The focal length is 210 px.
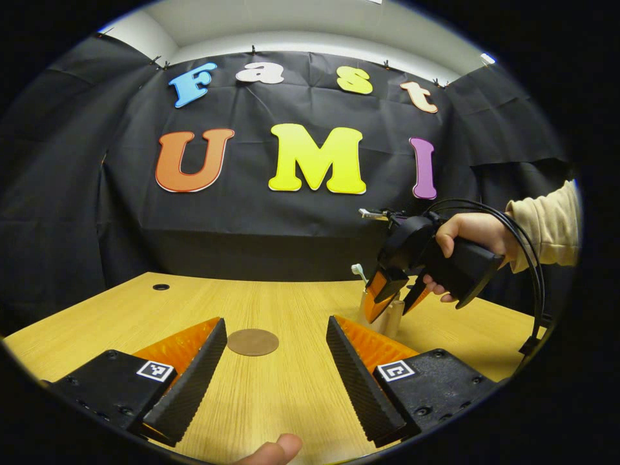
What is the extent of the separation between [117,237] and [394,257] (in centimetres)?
80.5

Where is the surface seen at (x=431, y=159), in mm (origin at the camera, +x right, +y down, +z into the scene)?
(542, -361, 743)

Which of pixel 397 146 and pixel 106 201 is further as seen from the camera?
pixel 397 146

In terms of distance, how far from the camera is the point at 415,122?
715mm

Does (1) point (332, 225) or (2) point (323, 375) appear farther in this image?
(1) point (332, 225)

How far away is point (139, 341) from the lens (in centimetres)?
20.0

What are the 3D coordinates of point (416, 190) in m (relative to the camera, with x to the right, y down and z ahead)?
(0.433, -0.192, 0.743)

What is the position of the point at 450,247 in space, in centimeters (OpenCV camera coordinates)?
(18.2, 1.9, 22.1)

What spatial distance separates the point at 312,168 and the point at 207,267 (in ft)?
1.684

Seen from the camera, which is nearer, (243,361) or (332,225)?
(243,361)

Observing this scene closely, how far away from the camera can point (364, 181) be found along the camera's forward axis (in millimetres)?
727

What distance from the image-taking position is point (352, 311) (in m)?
0.452

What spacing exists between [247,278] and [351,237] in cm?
38.6

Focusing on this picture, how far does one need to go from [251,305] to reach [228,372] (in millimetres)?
249

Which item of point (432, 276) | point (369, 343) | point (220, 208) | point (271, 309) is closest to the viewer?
point (369, 343)

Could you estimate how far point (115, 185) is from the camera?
0.466 metres

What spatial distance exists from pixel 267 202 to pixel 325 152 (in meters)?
0.297

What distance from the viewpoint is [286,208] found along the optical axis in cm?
65.7

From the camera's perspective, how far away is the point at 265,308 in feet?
1.440

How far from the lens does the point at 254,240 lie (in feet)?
2.074

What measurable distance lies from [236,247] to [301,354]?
0.446 m

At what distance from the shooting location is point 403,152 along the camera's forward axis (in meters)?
0.735

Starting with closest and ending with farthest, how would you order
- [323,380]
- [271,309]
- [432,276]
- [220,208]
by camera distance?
[323,380] < [432,276] < [271,309] < [220,208]
